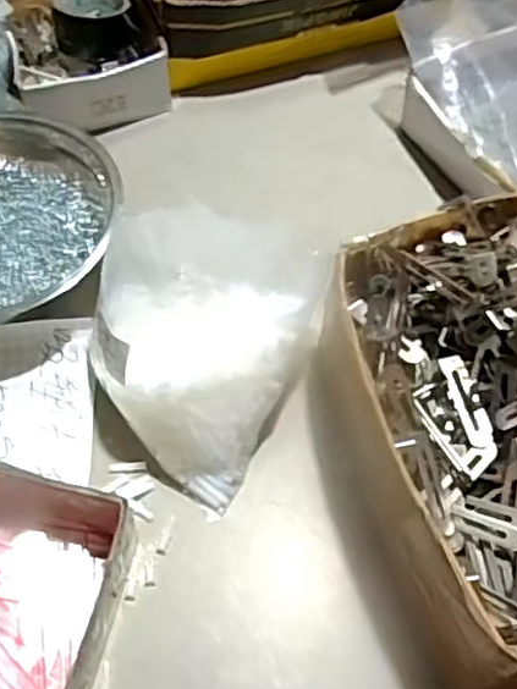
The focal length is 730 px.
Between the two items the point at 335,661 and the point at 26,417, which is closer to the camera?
the point at 335,661

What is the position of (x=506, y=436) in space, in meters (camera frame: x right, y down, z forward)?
(0.166, 0.063, 0.501)

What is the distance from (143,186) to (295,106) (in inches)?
8.01

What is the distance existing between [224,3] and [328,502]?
0.512m

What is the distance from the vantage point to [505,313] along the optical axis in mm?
516

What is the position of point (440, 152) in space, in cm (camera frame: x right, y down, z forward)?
(18.1, -19.1, 76.2)

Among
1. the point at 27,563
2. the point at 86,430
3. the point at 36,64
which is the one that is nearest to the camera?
the point at 27,563

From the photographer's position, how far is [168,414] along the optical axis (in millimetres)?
537

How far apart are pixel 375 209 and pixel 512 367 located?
28.7 centimetres

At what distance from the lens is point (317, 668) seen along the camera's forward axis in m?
0.491

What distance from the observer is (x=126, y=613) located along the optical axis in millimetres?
504

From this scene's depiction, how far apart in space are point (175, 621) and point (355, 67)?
0.625 meters

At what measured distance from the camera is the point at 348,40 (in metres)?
0.838

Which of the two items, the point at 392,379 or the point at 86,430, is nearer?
the point at 392,379

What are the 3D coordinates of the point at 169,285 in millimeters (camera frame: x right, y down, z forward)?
(-75, -49, 609)

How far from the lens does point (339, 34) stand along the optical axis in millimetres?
832

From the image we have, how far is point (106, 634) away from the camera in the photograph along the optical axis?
19.44 inches

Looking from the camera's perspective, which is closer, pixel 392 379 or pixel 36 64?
pixel 392 379

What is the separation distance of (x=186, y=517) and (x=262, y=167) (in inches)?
15.66

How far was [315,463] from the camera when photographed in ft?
1.931

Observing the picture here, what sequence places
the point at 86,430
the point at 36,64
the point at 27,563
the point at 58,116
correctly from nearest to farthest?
the point at 27,563 → the point at 86,430 → the point at 58,116 → the point at 36,64

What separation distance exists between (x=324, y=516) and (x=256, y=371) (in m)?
0.126

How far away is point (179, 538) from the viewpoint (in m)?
0.539
